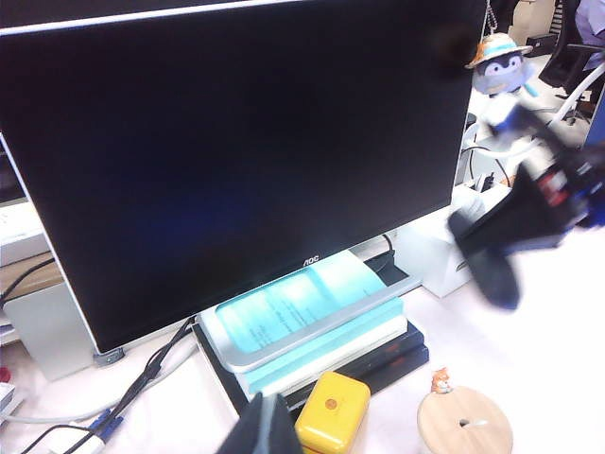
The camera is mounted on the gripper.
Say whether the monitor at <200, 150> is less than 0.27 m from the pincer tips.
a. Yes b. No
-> b. No
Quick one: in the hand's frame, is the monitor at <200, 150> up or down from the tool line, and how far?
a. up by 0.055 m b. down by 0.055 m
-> b. down by 0.055 m
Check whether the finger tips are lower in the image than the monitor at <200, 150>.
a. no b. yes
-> b. yes
